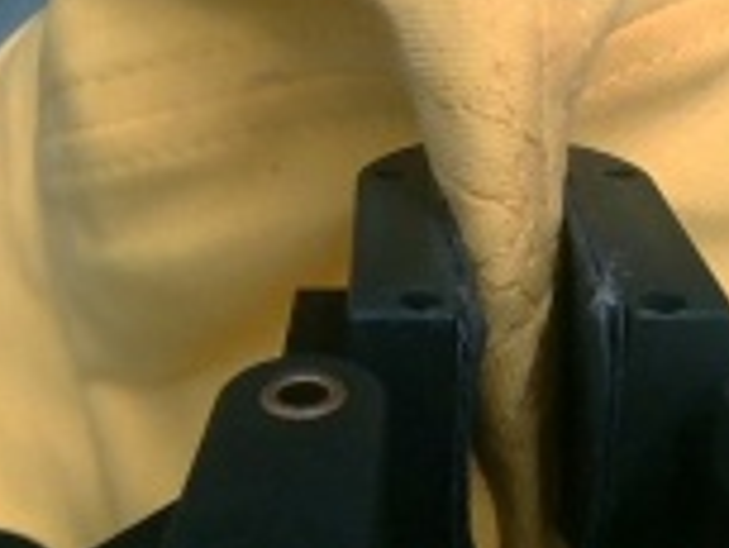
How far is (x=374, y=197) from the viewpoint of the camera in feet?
0.324

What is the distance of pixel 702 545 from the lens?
0.080 metres

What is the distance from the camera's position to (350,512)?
63 mm

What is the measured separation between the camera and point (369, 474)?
0.066m

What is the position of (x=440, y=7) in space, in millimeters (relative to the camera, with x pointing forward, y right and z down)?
(88, 7, -23)

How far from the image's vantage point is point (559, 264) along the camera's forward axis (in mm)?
94

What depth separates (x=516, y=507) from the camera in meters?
0.094

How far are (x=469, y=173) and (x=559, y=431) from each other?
25 mm

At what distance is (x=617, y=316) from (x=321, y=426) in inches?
0.99

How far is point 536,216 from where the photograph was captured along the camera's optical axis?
0.091 metres

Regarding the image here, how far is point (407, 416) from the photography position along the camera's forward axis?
8.2 cm

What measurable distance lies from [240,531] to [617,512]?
0.035 m

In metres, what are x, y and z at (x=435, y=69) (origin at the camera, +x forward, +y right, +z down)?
(0.088, 0.006, -0.018)

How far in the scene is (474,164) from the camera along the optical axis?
0.089m

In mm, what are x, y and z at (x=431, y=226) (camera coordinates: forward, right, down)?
(93, 6, -4)
